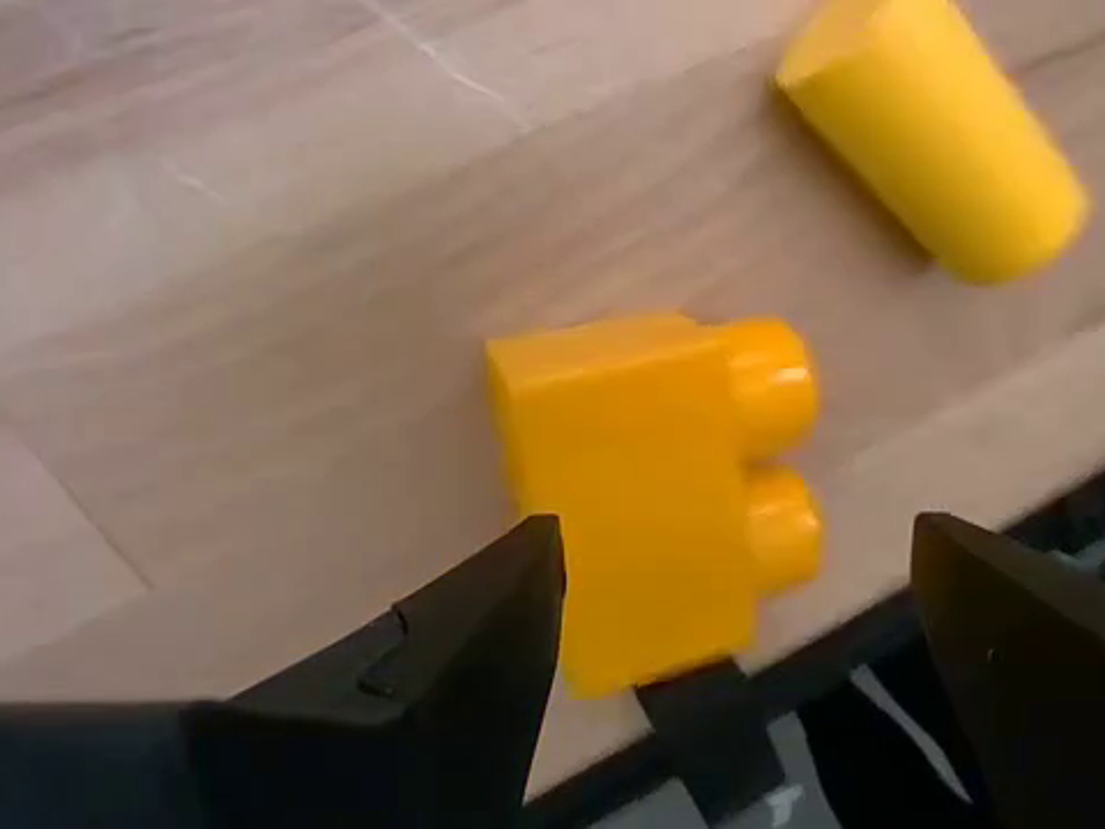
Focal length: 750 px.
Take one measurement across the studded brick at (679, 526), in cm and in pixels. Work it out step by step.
Physical size ≈ 6.7 cm
Opposite edges: (639, 316), (706, 665)
Apparent size = √((706 − 639)² + (665 − 316)²) = 355 px
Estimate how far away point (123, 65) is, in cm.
10.8
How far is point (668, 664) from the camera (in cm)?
14.0
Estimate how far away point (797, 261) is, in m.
0.156
